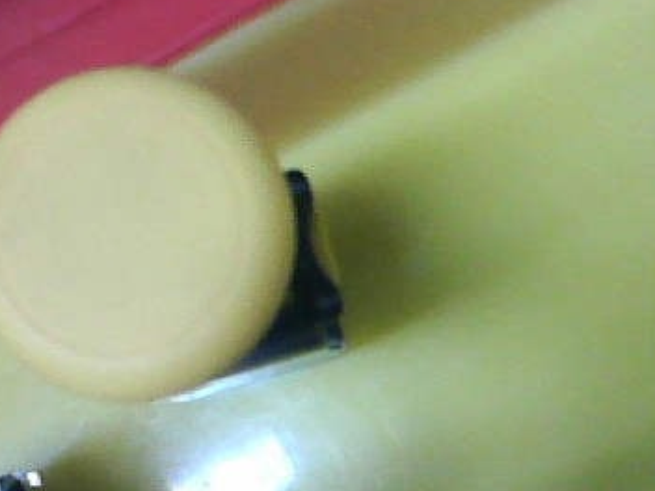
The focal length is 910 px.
Question: Quick one: is the round yellow mushroom-cap push button seen at (131,214) under 2 in wide?
A. Yes B. No
Answer: A

Question: which one is more distant the round yellow mushroom-cap push button seen at (131,214) or the glossy yellow plastic tray
A. the glossy yellow plastic tray B. the round yellow mushroom-cap push button
Answer: A

